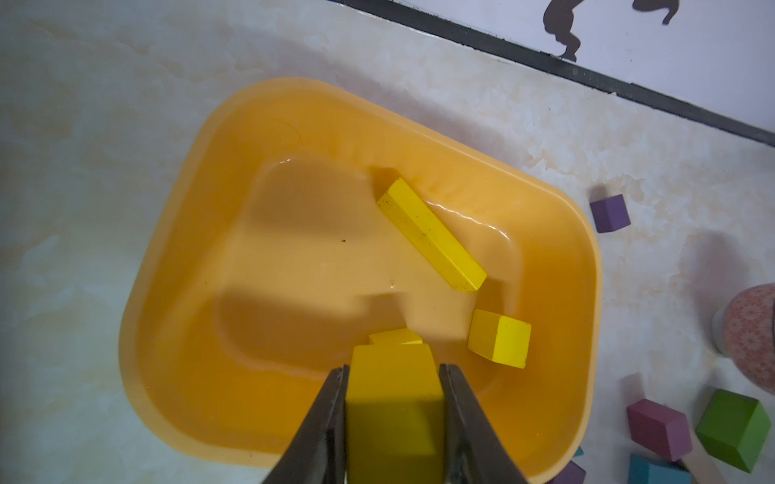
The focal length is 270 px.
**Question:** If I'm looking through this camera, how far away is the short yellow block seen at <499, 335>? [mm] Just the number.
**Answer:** 188

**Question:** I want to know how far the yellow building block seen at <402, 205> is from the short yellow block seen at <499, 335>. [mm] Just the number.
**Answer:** 108

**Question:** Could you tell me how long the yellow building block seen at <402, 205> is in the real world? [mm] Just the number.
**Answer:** 89

